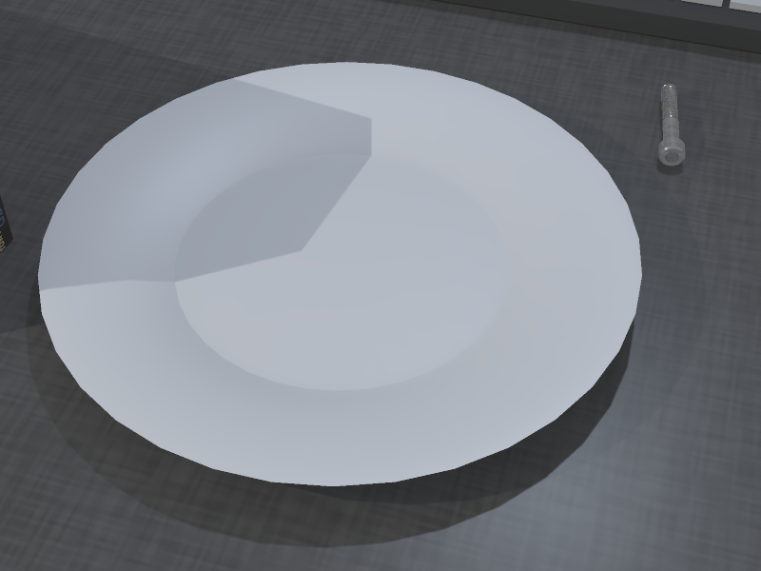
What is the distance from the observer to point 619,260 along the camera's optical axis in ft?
1.302

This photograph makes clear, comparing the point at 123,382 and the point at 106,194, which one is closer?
the point at 123,382

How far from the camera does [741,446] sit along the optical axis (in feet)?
1.189

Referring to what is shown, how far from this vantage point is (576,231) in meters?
0.409

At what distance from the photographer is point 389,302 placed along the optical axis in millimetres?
397

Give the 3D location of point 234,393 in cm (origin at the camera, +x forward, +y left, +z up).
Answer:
(36.5, 4.3, -3.2)

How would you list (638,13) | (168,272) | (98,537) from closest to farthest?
(98,537), (168,272), (638,13)

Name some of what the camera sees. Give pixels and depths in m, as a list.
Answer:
- bolt (671, 128): 0.453 m

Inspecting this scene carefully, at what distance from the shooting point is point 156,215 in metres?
0.419

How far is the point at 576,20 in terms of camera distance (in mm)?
510

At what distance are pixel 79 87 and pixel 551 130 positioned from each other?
0.185 metres

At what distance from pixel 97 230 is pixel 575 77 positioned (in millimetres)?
198

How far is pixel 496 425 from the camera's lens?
351 mm

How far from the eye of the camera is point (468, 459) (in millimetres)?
342

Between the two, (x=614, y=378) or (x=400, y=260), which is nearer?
(x=614, y=378)

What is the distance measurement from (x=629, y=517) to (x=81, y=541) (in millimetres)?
152

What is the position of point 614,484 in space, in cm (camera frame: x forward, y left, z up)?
(35.3, -6.7, -5.7)

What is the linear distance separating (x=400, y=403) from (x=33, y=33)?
25.0 cm
